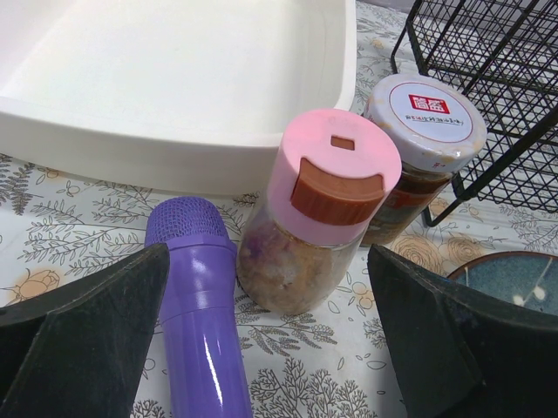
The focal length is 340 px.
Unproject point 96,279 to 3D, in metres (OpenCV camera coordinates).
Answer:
(-0.051, 0.020, 0.099)

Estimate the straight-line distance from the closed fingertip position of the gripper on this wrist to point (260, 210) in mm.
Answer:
21

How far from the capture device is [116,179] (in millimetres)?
207

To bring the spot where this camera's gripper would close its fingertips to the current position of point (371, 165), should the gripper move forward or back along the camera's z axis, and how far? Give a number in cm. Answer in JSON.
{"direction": "back", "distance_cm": 2.5}

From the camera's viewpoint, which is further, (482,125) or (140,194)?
(140,194)

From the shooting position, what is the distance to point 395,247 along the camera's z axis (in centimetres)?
23.7

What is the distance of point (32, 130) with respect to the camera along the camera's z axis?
0.518ft

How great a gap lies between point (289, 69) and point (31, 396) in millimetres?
313

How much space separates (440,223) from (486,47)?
274 mm

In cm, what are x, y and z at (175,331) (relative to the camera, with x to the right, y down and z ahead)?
(-4.3, 5.3, 15.1)

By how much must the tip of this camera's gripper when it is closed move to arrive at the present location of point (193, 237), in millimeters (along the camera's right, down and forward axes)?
(-36, -6, 14)

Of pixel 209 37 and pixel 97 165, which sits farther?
pixel 209 37

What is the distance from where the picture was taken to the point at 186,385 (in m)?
0.142

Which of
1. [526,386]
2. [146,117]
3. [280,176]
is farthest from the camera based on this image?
[146,117]

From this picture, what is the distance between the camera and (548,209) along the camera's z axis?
0.284 meters

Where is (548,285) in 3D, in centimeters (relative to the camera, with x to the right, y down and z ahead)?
(17.8, 4.7, 21.7)

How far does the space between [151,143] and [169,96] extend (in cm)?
14.1

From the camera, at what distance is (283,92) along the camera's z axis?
0.991 ft

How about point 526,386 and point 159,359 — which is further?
point 159,359

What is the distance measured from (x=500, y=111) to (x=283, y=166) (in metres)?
0.337

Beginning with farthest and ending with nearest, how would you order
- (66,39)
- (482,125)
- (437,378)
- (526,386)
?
(66,39)
(482,125)
(437,378)
(526,386)

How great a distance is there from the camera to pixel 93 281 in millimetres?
98

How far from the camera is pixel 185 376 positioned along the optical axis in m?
0.143

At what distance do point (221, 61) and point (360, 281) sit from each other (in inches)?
9.08

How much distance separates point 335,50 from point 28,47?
249 millimetres

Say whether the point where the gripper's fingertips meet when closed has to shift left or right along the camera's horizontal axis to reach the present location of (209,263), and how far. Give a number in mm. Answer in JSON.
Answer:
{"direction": "left", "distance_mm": 28}

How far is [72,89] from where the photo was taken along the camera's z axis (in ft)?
0.870
